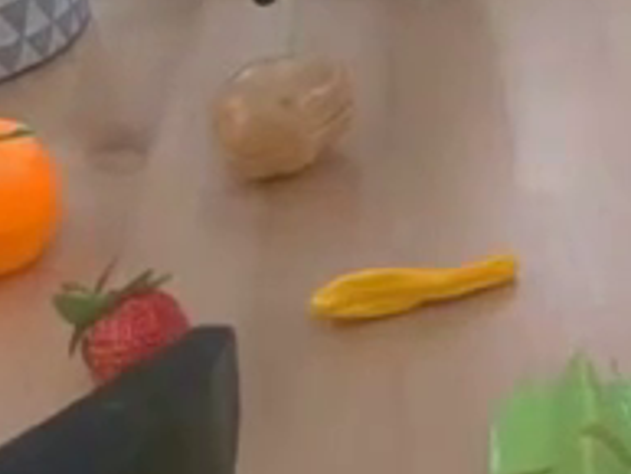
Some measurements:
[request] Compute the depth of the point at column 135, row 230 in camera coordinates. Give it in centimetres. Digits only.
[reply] 39
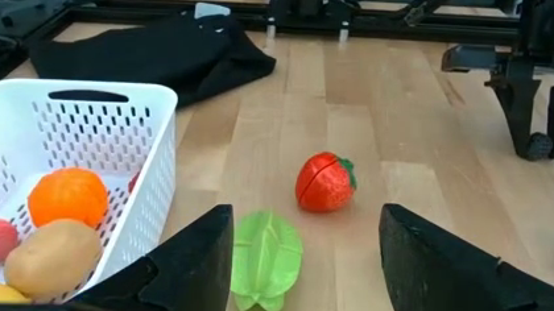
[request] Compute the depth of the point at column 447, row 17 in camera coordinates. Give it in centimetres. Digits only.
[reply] 67
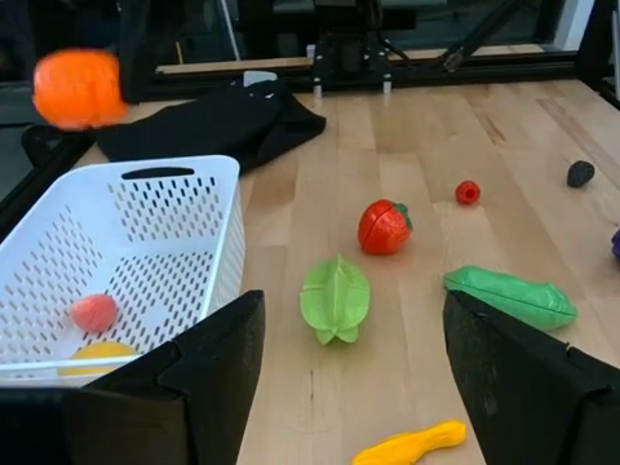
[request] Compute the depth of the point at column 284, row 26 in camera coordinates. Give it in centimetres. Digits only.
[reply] 92
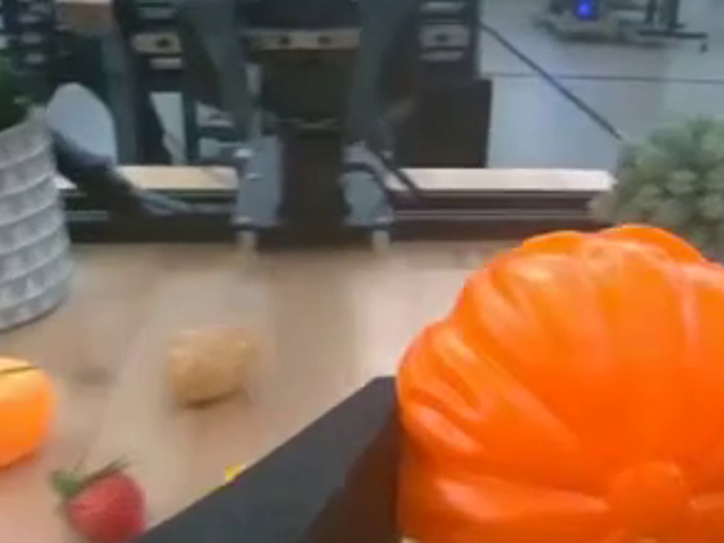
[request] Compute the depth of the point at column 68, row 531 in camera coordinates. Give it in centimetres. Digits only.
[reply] 39
